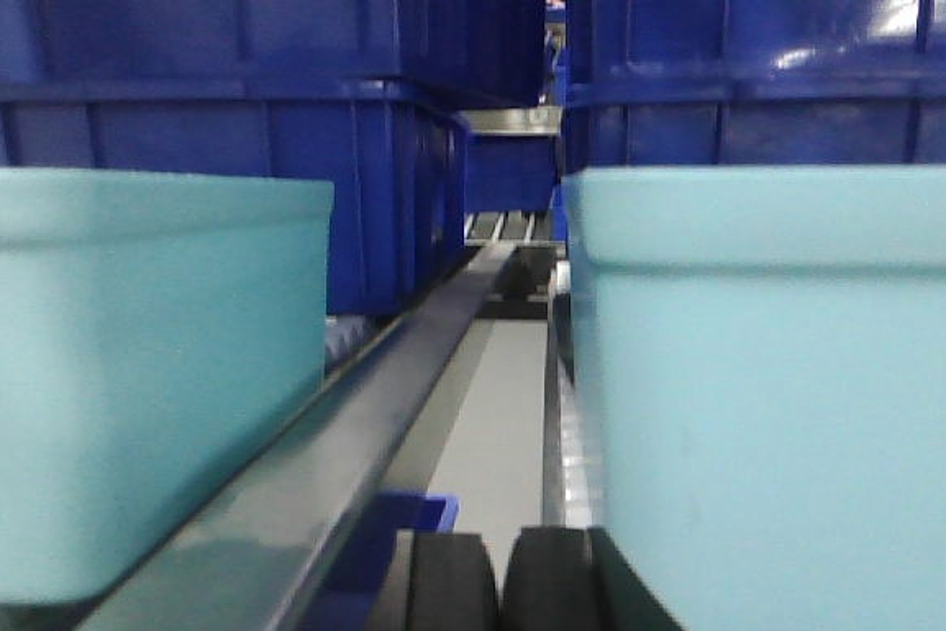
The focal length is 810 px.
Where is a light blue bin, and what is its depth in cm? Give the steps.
Pixel: (146, 307)
Edges: (151, 174), (151, 546)
Size in pixels = 546 − 174 = 372 px
Physical size ≈ 11.2 cm
Depth = focal length × physical size ÷ size in pixels = 810 × 11.2 ÷ 372 = 24.4 cm
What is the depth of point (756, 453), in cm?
19.6
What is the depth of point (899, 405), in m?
0.19
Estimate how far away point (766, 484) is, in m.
0.20
